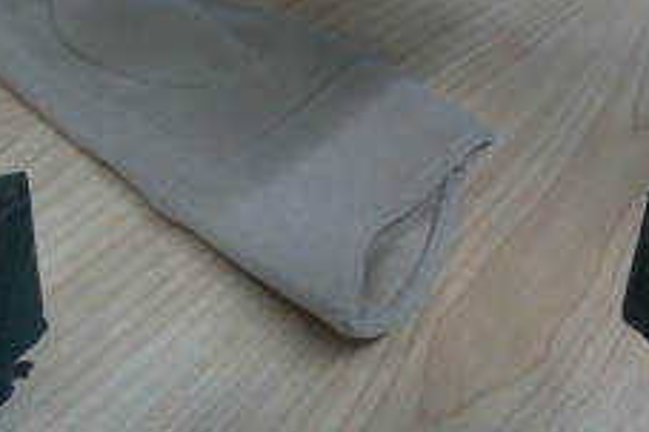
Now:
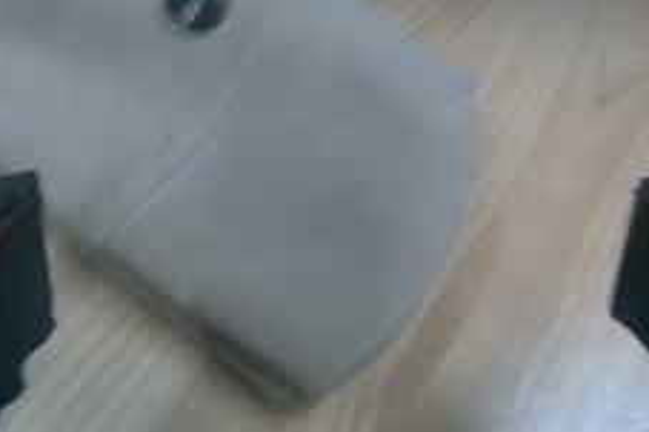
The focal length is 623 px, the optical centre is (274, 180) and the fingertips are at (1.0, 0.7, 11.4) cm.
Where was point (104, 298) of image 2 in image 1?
[178, 239]
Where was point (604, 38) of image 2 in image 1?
[640, 80]
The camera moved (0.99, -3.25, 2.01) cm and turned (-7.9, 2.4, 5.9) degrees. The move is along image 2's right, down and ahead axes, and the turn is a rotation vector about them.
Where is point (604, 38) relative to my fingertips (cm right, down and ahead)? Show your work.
Same point in image 1: (640, 80)
Lens distortion: small
With the camera's turn undone = (640, 80) rotated by (7.9, -2.4, -5.9) degrees = (601, -44)
Disparity in y = -44 - 38 = -82 px
Pixels from centre = -44 - 180 = -224 px
Depth = (focal length × move down - pixels from centre × move ahead) / disparity = (623 × (-3.25) - (-224) × 2.01) / (-82) = (-2024.75 - (-450.24)) / (-82) = -1574.51 / (-82) = 19.2 cm
Right of the camera = (x - centre x) × depth / focal length = (604 - 274) × 19.2 / 623 = 10.2 cm
Down from the camera = (y - centre y) × depth / focal length = (38 - 180) × 19.2 / 623 = -4.4 cm
Offset = (right, down, depth) - fingertips = (10.2, -4.4, 19.2) - (1.0, 0.7, 11.4) = (9.2, -5.1, 7.8) cm
Is that point where the fingertips would close? no
